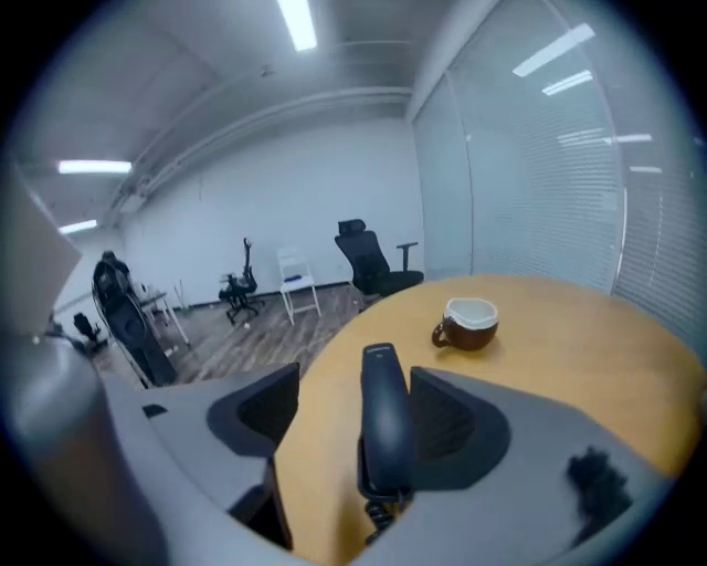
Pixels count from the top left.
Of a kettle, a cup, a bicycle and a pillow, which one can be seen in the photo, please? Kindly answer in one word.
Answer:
Cup
the depth at pixel (x=443, y=275)? No need to be exact.
Answer:
Around 1.9 m.
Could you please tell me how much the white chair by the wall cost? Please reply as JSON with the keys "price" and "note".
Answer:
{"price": null, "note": "The price of the chair can't be told from the photo."}
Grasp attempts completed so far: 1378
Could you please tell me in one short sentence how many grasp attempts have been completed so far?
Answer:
So far, 1378 grasp attempts have been completed.
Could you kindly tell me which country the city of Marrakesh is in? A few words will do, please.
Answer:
It is in Morocco.
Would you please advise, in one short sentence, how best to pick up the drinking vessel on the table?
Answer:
Grip it gently by its handle or sides and keep it upright in case it holds liquid.
